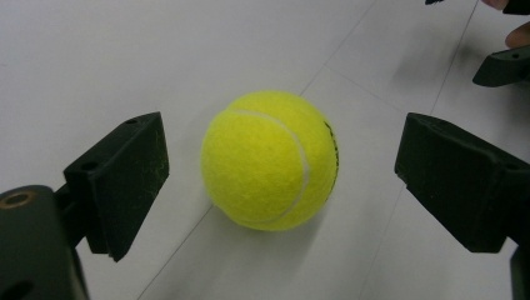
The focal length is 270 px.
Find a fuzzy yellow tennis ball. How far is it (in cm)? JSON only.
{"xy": [269, 160], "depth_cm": 10.2}
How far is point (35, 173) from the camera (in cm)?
13.8
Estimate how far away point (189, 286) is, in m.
0.128
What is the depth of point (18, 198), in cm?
6.2
